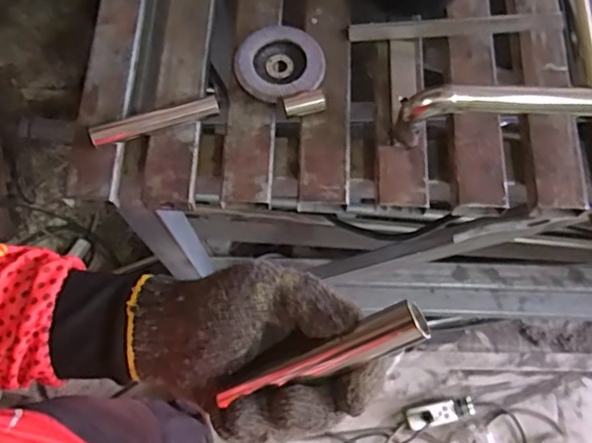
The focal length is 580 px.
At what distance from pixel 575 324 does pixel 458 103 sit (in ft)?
3.24

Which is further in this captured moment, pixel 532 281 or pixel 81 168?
pixel 532 281

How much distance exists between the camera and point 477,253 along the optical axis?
4.041 ft

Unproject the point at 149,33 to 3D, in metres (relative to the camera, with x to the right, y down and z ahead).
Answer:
(-0.158, -0.202, 0.627)

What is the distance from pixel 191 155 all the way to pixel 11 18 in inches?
51.80

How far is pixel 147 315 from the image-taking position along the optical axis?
324 millimetres

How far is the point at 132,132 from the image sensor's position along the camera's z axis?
563 millimetres

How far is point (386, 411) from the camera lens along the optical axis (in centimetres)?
125.9

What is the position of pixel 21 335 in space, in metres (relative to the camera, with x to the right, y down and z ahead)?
(-0.150, 0.062, 0.318)

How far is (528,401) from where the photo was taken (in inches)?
49.62

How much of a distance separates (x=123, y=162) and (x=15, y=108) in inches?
41.10

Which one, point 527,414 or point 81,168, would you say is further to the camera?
point 527,414

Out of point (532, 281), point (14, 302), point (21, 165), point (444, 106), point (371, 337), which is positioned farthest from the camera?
point (21, 165)

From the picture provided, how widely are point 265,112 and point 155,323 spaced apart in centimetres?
31.0

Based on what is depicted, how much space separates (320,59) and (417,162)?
144mm

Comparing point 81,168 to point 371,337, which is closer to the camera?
point 371,337

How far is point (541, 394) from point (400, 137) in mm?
949

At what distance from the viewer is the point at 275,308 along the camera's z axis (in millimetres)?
303

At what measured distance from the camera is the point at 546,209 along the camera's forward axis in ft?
1.80

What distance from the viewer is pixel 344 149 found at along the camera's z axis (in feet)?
1.87

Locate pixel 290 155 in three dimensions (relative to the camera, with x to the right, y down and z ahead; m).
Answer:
(-0.006, -0.068, 0.599)

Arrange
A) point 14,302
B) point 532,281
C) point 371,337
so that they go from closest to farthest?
point 371,337, point 14,302, point 532,281

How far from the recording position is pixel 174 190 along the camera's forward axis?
56.0 centimetres
